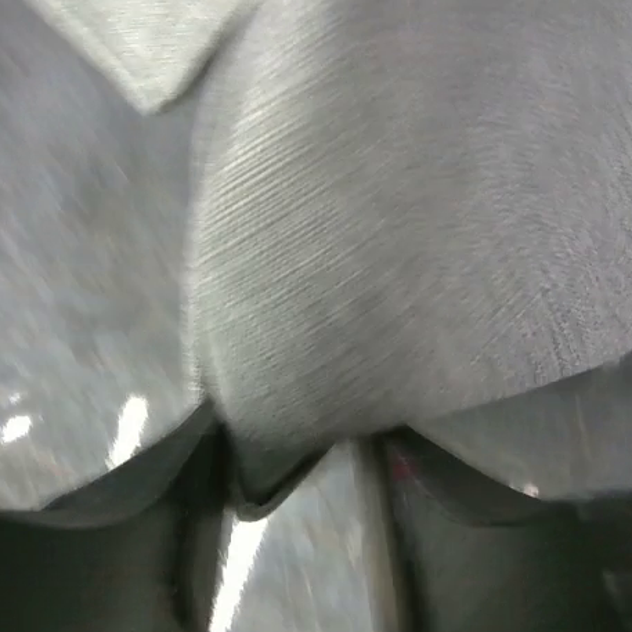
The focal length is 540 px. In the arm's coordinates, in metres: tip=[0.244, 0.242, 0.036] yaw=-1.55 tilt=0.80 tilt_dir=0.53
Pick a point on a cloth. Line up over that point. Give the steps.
Cloth: at (472, 192)
Where the gripper would land: (294, 397)
Gap right in the image ≈ 0.043 m
Gap up in the image ≈ 0.054 m
Image right, in the arm's axes = (cos(yaw), sin(yaw)) = (cos(-1.55), sin(-1.55)) = (0.021, -1.000)
Image up, in the arm's axes = (-sin(yaw), cos(yaw)) = (1.000, 0.021)
Move = gap right · image right + gap up · image up = 0.043 · (0.021, -1.000) + 0.054 · (1.000, 0.021) = (0.055, -0.042) m
New position = tip + move = (0.244, 0.242) + (0.055, -0.042) = (0.299, 0.200) m
Length of the move = √(0.055² + (-0.042)²) = 0.069 m
Lined up before the move (within 0.02 m)? 0.069 ≥ 0.02, so no
